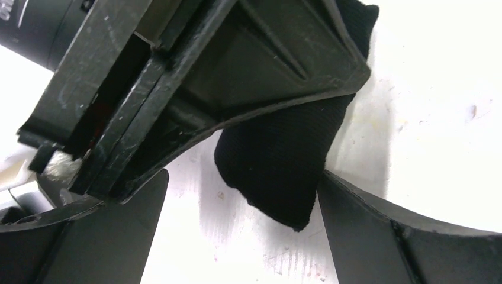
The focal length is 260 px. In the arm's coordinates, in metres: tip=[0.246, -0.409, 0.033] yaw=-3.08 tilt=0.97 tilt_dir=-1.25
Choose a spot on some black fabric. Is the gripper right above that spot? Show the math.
Black fabric: pixel (270, 152)
Spot straight below the gripper: (240, 174)
Gap right in the picture ≈ 0.025 m
Gap up in the picture ≈ 0.012 m
Picture right, in the arm's axes = (cos(yaw), sin(yaw)) = (cos(-3.08), sin(-3.08)) = (-0.998, -0.062)
Picture up, in the arm's axes = (-sin(yaw), cos(yaw)) = (0.062, -0.998)
Move = gap right × picture right + gap up × picture up = 0.025 × (-0.998, -0.062) + 0.012 × (0.062, -0.998) = (-0.024, -0.014) m
New position = tip + move = (0.246, -0.409) + (-0.024, -0.014) = (0.222, -0.423) m
Length of the move = √((-0.024)² + (-0.014)²) = 0.028 m
Lined up (within 0.02 m)? 0.028 ≥ 0.02, so no
